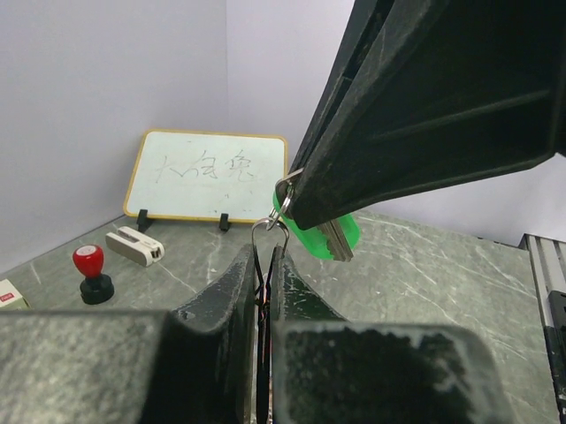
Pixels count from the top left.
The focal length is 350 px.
The white stapler is roughly 1.8 in across.
Along the camera's viewing axis, the whiteboard is 26.6 in out.
The distance from the white stapler at (128, 243) to the whiteboard at (191, 176) is 7.4 in.
